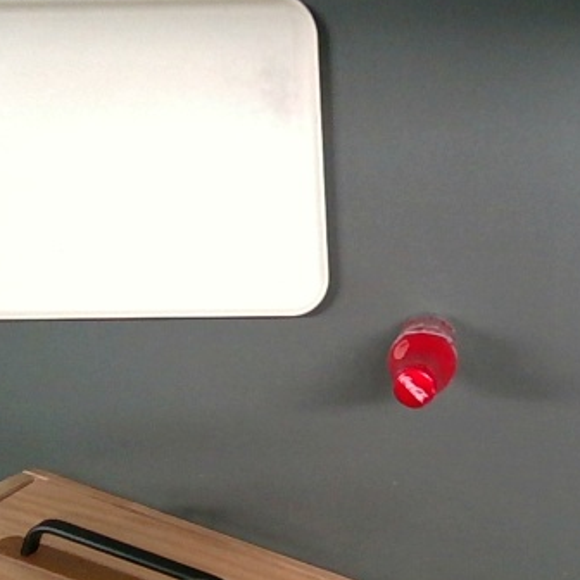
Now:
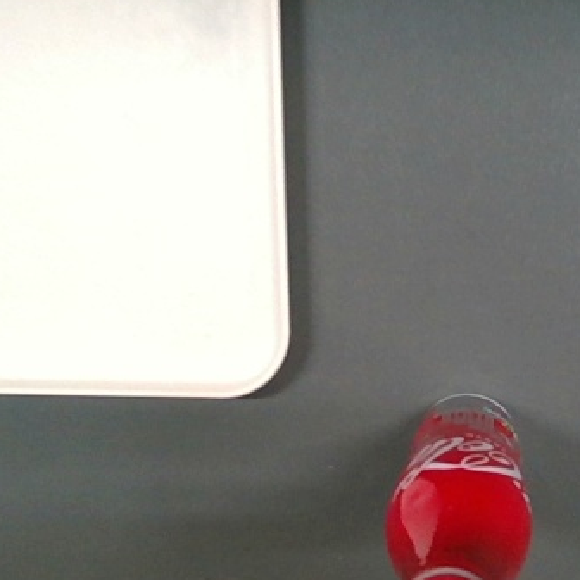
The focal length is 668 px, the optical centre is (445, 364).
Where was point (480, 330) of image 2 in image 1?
[435, 275]
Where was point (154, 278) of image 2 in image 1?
[250, 250]
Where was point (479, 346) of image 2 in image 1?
[434, 283]
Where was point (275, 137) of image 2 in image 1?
[318, 169]
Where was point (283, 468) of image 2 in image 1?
[326, 357]
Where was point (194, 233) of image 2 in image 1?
[273, 224]
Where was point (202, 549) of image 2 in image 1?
[279, 406]
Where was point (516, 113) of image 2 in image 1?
[451, 154]
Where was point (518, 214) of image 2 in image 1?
[454, 210]
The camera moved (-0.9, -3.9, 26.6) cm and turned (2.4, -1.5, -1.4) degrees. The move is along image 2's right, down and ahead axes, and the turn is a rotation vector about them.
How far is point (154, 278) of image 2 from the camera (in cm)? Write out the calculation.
Match in image 1: (250, 250)
Lens distortion: small
With the camera's turn undone = (250, 250) rotated by (-2.4, 1.5, 1.4) degrees = (272, 275)
Disparity in x = 272 − 154 = 118 px
Pixels from centre = 272 − 445 = -173 px
Depth = (focal length × move right − pixels from centre × move ahead) ÷ disparity = (668 × (-0.9) − (-173) × 26.6) ÷ 118 = (-601.2 − (-4601.8)) ÷ 118 = 4000.6 ÷ 118 = 33.9 cm
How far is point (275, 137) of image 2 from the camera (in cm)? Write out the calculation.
Match in image 1: (318, 169)
Lens distortion: small
With the camera's turn undone = (318, 169) rotated by (-2.4, 1.5, 1.4) degrees = (342, 197)
Disparity in x = 342 − 275 = 67 px
Pixels from centre = 342 − 445 = -103 px
Depth = (focal length × move right − pixels from centre × move ahead) ÷ disparity = (668 × (-0.9) − (-103) × 26.6) ÷ 67 = (-601.2 − (-2739.8)) ÷ 67 = 2138.6 ÷ 67 = 31.9 cm
